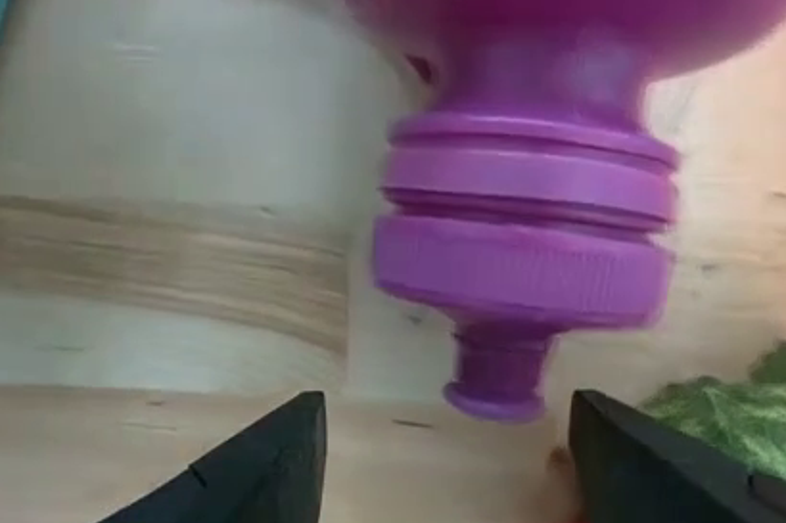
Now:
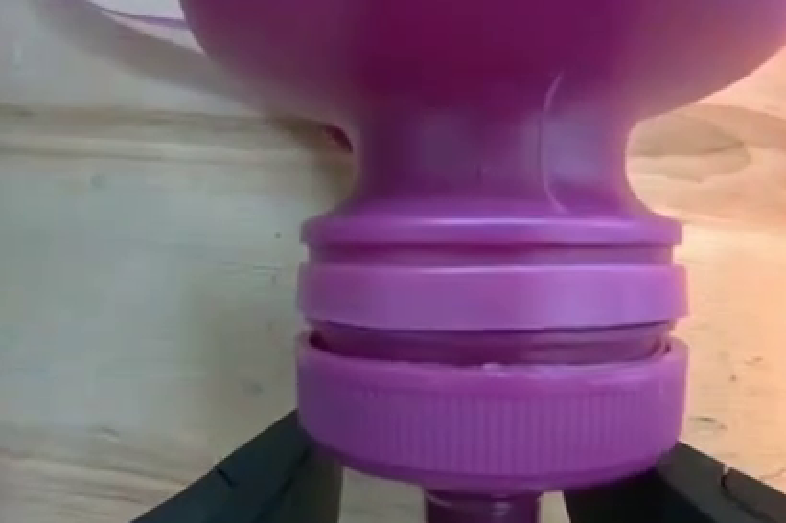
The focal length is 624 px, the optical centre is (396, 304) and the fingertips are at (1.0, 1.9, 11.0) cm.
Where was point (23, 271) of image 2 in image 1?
[197, 77]
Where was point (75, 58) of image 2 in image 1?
out of view
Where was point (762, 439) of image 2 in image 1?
out of view
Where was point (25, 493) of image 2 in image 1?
[202, 262]
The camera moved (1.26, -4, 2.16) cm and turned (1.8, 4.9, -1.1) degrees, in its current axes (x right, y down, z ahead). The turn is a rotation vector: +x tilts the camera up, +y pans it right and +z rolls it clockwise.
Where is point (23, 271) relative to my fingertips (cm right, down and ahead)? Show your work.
Match in image 1: (197, 77)
Lens distortion: small
Corrected for the turn = (197, 77) rotated by (-1.8, -4.9, 1.1) degrees = (143, 88)
Parallax in y = 88 − 271 = -183 px
Pixels from centre = 88 − 304 = -216 px
Depth = (focal length × move down − pixels from centre × move ahead) ÷ parallax = (624 × (-4) − (-216) × 2.16) ÷ (-183) = (-2496 − (-466.56)) ÷ (-183) = -2029.44 ÷ (-183) = 11.1 cm
Right of the camera = (x − centre x) × depth ÷ focal length = (23 − 396) × 11.1 ÷ 624 = -6.6 cm
Down from the camera = (y − centre y) × depth ÷ focal length = (271 − 304) × 11.1 ÷ 624 = -0.6 cm
Offset = (right, down, depth) − fingertips = (-6.6, -0.6, 11.1) − (1.0, 1.9, 11.0) = (-7.6, -2.5, 0.1) cm
Between the fingers? no
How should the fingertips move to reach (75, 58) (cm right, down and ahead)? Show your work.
Match in image 1: out of view, so can't triangulate
Depth by eye ≈ 10.6 cm
Right of the camera = (x − centre x) × depth ÷ focal length = (75 − 396) × 10.6 ÷ 624 = -5.5 cm
Down from the camera = (y − centre y) × depth ÷ focal length = (58 − 304) × 10.6 ÷ 624 = -4.2 cm
Offset = (right, down, depth) − fingertips = (-5.5, -4.2, 10.6) − (1.0, 1.9, 11.0) = (-6.5, -6.1, -0.4) cm
Between the fingers? no
